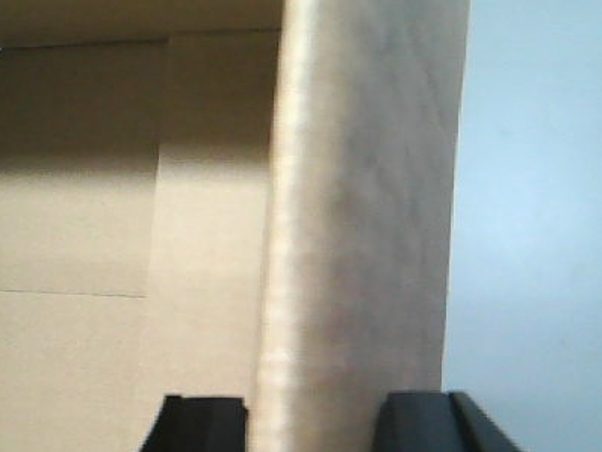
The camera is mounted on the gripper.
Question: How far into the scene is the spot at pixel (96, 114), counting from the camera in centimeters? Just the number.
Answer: 38.6

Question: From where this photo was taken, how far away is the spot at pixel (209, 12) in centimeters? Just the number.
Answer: 31.7

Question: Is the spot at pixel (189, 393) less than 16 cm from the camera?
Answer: no

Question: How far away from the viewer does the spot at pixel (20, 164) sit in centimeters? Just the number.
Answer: 39.0

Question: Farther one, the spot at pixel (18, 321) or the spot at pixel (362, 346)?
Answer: spot at pixel (18, 321)

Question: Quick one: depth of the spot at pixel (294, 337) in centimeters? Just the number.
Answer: 9.4

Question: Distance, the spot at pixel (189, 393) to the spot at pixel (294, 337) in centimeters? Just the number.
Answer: 25.1

